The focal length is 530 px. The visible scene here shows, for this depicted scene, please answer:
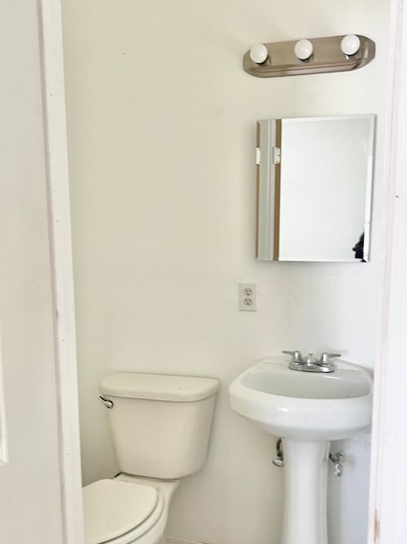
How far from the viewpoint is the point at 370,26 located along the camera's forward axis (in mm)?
1778

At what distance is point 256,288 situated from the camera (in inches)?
77.6

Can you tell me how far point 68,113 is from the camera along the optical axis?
215 cm

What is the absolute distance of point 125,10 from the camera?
6.72 ft

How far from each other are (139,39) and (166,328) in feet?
3.61

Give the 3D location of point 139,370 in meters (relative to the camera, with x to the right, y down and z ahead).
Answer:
(-0.26, 0.40, 2.14)

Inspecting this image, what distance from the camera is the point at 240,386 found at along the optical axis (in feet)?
5.56

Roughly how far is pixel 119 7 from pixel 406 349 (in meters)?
1.77

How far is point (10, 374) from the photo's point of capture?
2.91 ft

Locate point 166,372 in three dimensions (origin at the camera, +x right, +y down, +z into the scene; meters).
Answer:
(-0.15, 0.40, 2.10)

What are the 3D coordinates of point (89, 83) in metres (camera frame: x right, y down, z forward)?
(-0.45, -0.74, 2.12)

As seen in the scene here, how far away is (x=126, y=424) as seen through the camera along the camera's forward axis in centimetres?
197

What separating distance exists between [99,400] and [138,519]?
2.23ft

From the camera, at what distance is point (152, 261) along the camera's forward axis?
2.09m

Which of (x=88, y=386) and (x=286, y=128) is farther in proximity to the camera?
(x=88, y=386)

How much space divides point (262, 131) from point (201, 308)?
0.68 metres

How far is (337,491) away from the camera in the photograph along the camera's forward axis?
193cm

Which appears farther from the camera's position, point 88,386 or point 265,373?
point 88,386

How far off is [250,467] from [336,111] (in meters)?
1.35

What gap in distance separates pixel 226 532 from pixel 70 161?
64.0 inches
